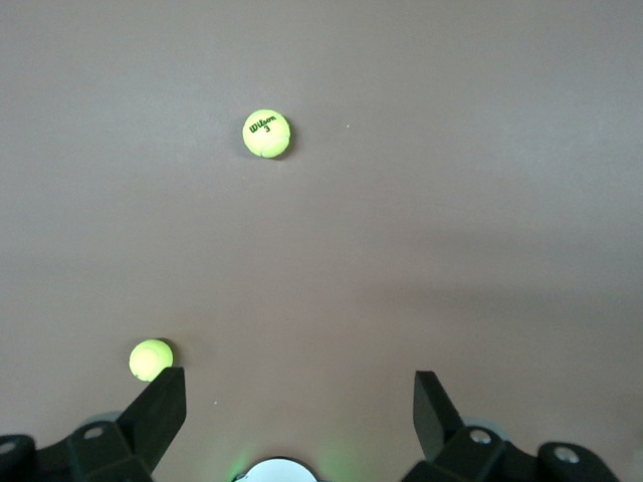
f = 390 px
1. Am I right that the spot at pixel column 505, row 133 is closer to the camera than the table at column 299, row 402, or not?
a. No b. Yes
b.
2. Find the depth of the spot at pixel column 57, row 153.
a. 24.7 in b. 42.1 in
a.
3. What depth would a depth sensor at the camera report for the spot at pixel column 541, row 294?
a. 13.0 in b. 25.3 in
b.
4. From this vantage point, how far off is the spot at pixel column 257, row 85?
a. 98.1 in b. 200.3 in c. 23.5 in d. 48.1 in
c.
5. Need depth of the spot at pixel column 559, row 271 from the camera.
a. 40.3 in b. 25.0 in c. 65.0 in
b.
